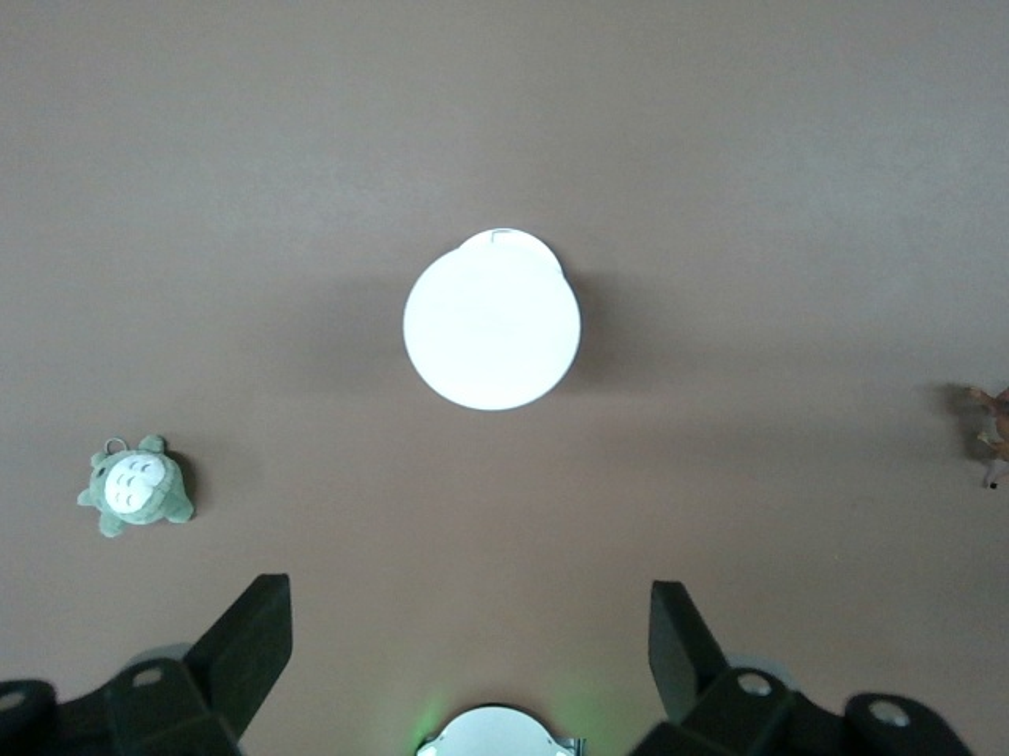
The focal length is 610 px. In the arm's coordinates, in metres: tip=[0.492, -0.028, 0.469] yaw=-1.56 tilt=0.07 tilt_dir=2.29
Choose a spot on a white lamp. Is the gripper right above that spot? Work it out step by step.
White lamp: at (492, 322)
Spot straight below the gripper: (523, 384)
Error right in the picture ≈ -0.013 m
Error up in the picture ≈ 0.070 m
Picture right, in the arm's axes = (cos(yaw), sin(yaw)) = (cos(-1.56), sin(-1.56)) = (0.011, -1.000)
Picture up, in the arm's axes = (-sin(yaw), cos(yaw)) = (1.000, 0.011)
Move = error right × picture right + error up × picture up = -0.013 × (0.011, -1.000) + 0.070 × (1.000, 0.011) = (0.070, 0.014) m
Target = tip + move = (0.492, -0.028) + (0.070, 0.014) = (0.562, -0.014) m
Distance to move = √(0.070² + 0.014²) = 0.071 m
Lined up (within 0.02 m)? 0.071 ≥ 0.02, so no
